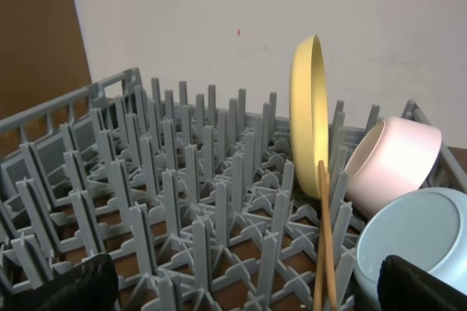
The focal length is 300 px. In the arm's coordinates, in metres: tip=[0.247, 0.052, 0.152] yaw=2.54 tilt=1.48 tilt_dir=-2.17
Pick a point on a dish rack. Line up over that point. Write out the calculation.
Dish rack: pixel (152, 185)
Going straight down, the gripper lands: below the image
Offset right in the image ≈ -0.104 m
Offset up in the image ≈ 0.235 m
Image right, in the arm's axes = (cos(yaw), sin(yaw)) = (cos(2.54), sin(2.54)) = (-0.824, 0.566)
Image up, in the arm's axes = (-sin(yaw), cos(yaw)) = (-0.566, -0.824)
Move = offset right × image right + offset up × image up = -0.104 × (-0.824, 0.566) + 0.235 × (-0.566, -0.824) = (-0.047, -0.253) m
Goal = tip + move = (0.247, 0.052) + (-0.047, -0.253) = (0.200, -0.201) m
Distance to move = √((-0.047)² + (-0.253)²) = 0.257 m
Lined up before the move (within 0.02 m)? 0.257 ≥ 0.02, so no
